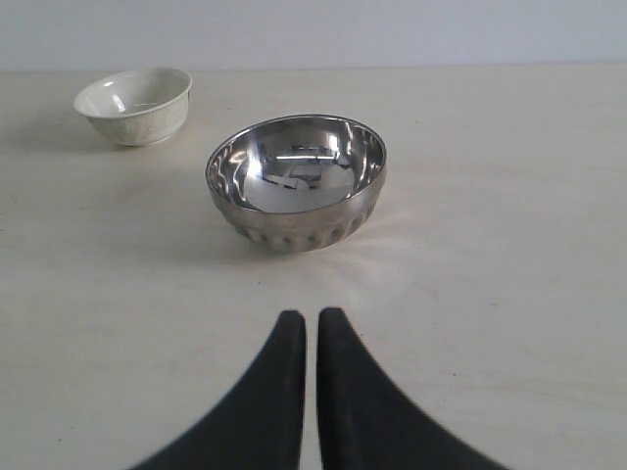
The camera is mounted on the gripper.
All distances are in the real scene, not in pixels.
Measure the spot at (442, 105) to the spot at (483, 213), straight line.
0.199 m
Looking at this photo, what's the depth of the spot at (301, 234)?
0.319 m
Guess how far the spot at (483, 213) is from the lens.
0.395 m
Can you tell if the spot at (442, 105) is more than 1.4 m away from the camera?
no
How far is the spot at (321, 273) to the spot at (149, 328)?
0.126 m
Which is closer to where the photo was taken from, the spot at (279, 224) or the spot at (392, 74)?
the spot at (279, 224)
